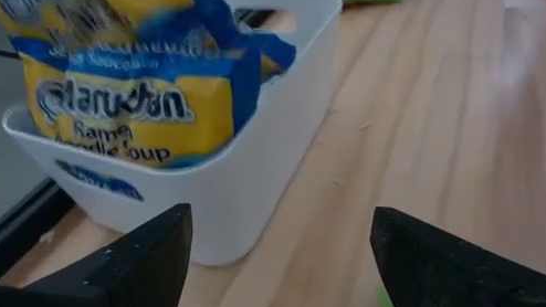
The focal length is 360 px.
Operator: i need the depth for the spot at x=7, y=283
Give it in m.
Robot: about 0.20 metres
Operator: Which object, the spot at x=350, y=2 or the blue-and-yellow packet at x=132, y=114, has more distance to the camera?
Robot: the spot at x=350, y=2
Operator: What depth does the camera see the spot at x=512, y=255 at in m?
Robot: about 0.18 metres
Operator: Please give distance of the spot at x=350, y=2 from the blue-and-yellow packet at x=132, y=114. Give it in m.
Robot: about 0.38 metres
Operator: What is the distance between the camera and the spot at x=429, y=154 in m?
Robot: about 0.24 metres
